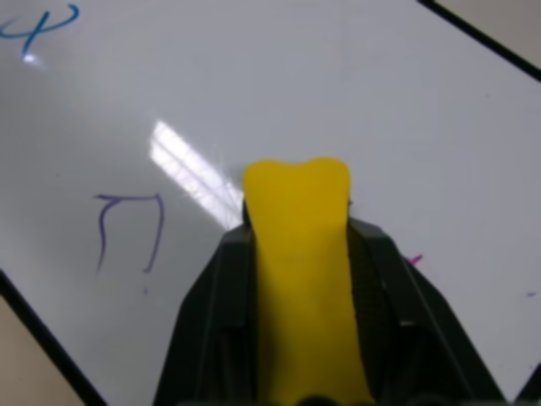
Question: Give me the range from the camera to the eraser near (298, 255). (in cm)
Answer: 8.9 centimeters

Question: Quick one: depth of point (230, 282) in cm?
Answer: 6.8 centimeters

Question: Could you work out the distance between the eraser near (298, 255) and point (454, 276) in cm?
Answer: 6.1 centimeters

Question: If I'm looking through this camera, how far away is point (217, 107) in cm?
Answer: 13.5 centimeters

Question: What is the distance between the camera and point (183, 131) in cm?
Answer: 13.1 centimeters

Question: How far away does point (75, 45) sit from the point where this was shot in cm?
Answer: 14.6 centimeters

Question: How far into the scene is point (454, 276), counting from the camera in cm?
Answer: 11.2 centimeters

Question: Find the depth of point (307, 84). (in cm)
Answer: 14.0 centimeters

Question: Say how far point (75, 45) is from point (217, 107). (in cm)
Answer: 7.3 centimeters

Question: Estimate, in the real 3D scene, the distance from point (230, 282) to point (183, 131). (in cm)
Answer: 8.1 centimeters

